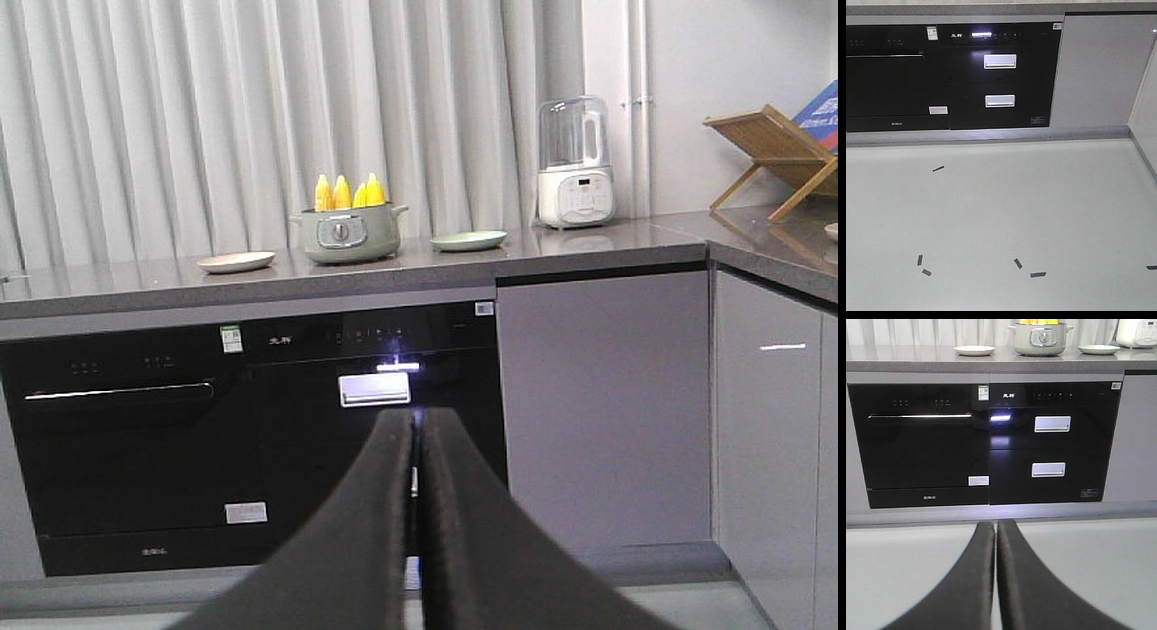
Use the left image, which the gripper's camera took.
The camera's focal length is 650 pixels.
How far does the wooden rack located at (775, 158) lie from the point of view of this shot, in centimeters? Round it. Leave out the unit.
172
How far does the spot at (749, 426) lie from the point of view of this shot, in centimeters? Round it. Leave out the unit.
129
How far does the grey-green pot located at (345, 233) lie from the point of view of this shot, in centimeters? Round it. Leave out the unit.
152
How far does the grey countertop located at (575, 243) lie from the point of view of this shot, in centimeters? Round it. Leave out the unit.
157
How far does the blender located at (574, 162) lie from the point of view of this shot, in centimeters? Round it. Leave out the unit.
185
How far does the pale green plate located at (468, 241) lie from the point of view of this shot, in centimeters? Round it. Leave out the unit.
170
